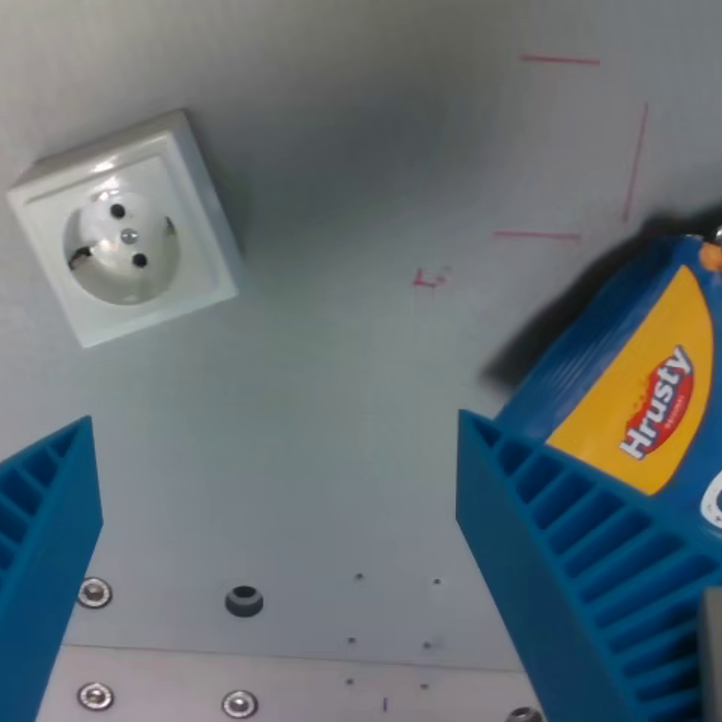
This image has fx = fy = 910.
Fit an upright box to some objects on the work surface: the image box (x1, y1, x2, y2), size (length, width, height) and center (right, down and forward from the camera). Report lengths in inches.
1. white power socket: [8, 111, 242, 347]; [2.5, 2.5, 2.0]; [-3.2, -2.0, 12.9] in

